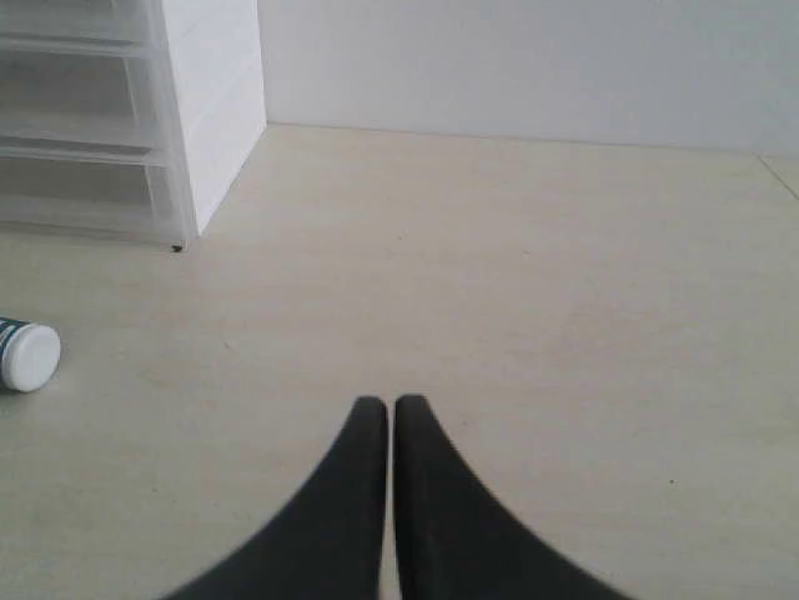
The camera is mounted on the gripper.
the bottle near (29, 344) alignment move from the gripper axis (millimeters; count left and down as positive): 184, 71
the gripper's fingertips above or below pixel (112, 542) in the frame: above
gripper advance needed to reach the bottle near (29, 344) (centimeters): 18.3
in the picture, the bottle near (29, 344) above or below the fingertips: above
